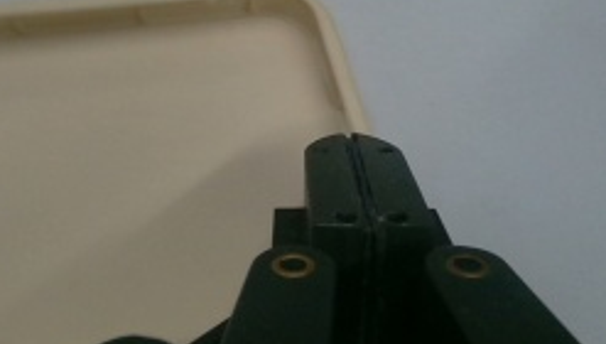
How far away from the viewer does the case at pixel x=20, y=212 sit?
4.0 inches

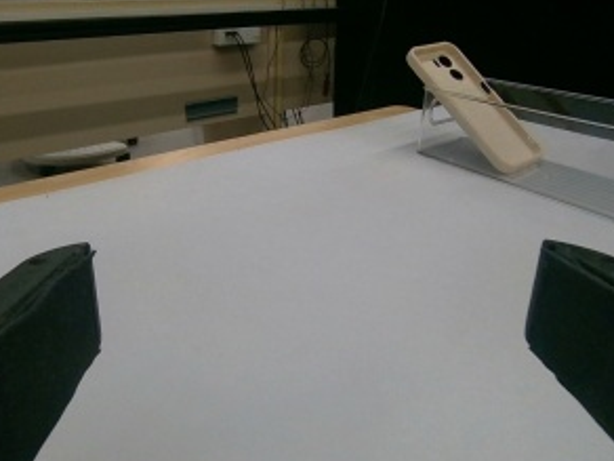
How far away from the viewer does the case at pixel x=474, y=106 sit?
19.7 inches

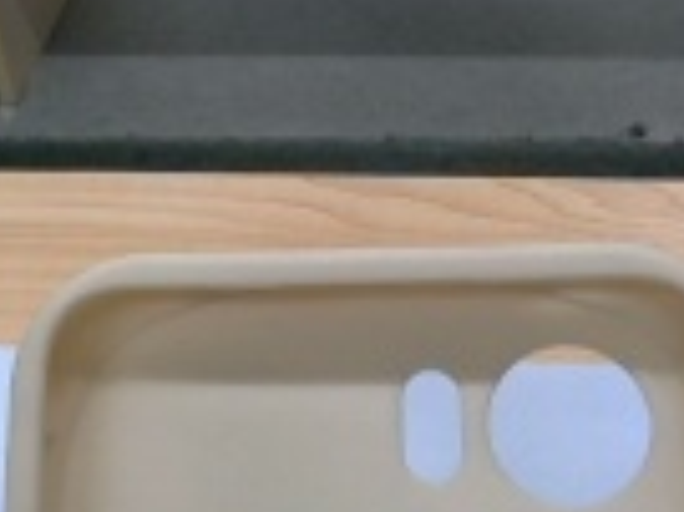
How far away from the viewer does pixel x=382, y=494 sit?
4.9 inches

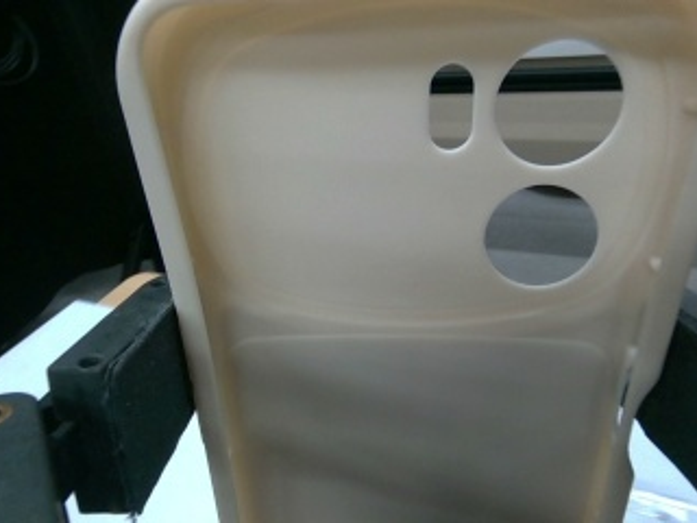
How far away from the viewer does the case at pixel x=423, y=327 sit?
2.9 inches

